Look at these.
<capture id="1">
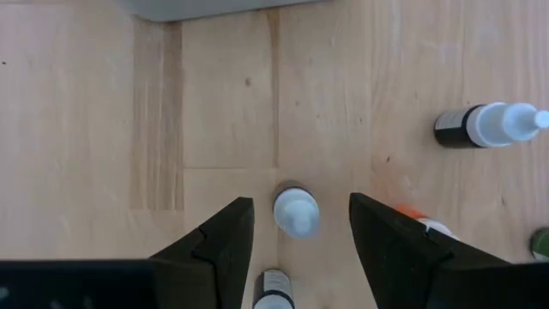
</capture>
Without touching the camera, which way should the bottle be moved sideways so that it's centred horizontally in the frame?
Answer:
left
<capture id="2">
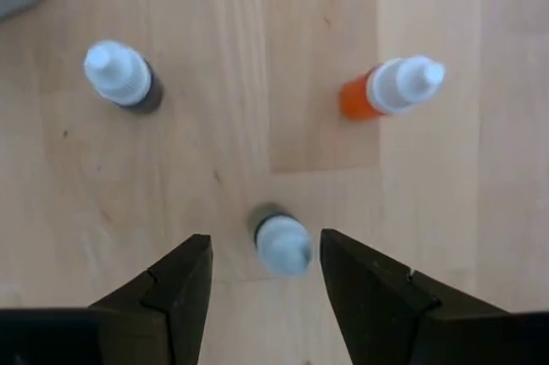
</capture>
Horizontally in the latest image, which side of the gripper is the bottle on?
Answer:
left
